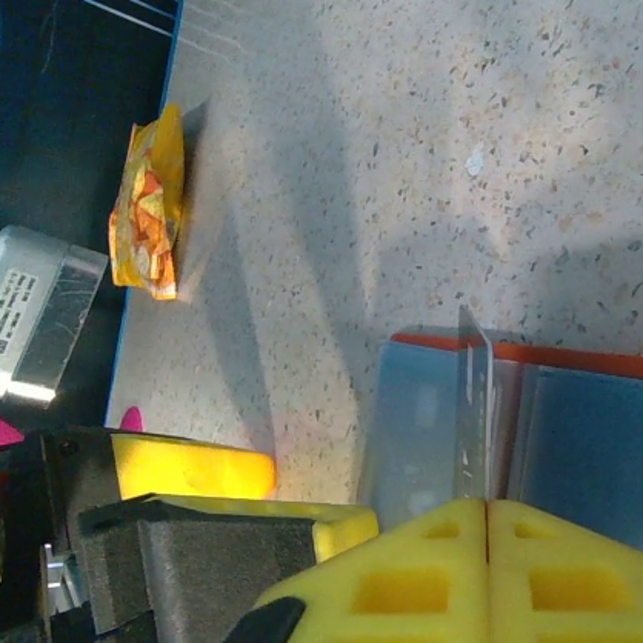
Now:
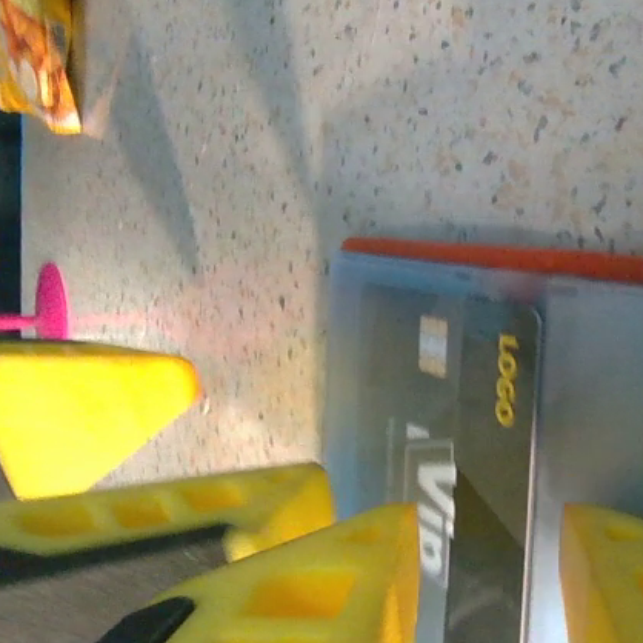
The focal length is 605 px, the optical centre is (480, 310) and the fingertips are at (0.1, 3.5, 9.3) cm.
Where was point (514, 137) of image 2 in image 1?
[473, 279]
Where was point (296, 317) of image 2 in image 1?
[327, 425]
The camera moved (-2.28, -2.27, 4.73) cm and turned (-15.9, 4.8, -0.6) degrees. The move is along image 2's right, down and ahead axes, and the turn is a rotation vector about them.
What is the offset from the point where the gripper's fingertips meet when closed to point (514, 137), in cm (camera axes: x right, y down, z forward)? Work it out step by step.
Same point in image 1: (473, 279)
Lens distortion: small
Without the rotation = (473, 279) rotated by (15.9, -4.8, 0.6) degrees = (421, 103)
Parallax in x = 421 - 514 = -93 px
Pixels from centre = 421 - 480 = -59 px
Depth = (focal length * move right - pixels from centre * move ahead) / parallax = (605 * (-2.28) - (-59) * 4.73) / (-93) = (-1379.4 - (-279.07)) / (-93) = -1100.33 / (-93) = 11.8 cm
Right of the camera = (x - centre x) * depth / focal length = (514 - 480) * 11.8 / 605 = 0.7 cm
Down from the camera = (y - centre y) * depth / focal length = (137 - 310) * 11.8 / 605 = -3.4 cm
Offset = (right, down, depth) - fingertips = (0.7, -3.4, 11.8) - (0.1, 3.5, 9.3) = (0.6, -6.9, 2.5) cm
Between the fingers? no
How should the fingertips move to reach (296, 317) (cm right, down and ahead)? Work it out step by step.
Same point in image 1: (327, 425)
Lens distortion: small
Without the rotation = (327, 425) rotated by (15.9, -4.8, 0.6) degrees = (274, 254)
Parallax in y = 254 - 317 = -63 px
Pixels from centre = 254 - 310 = -56 px
Depth = (focal length * move down - pixels from centre * move ahead) / parallax = (605 * (-2.27) - (-56) * 4.73) / (-63) = (-1373.35 - (-264.88)) / (-63) = -1108.47 / (-63) = 17.6 cm
Right of the camera = (x - centre x) * depth / focal length = (296 - 480) * 17.6 / 605 = -5.4 cm
Down from the camera = (y - centre y) * depth / focal length = (317 - 310) * 17.6 / 605 = 0.2 cm
Offset = (right, down, depth) - fingertips = (-5.4, 0.2, 17.6) - (0.1, 3.5, 9.3) = (-5.5, -3.3, 8.3) cm
Between the fingers? no
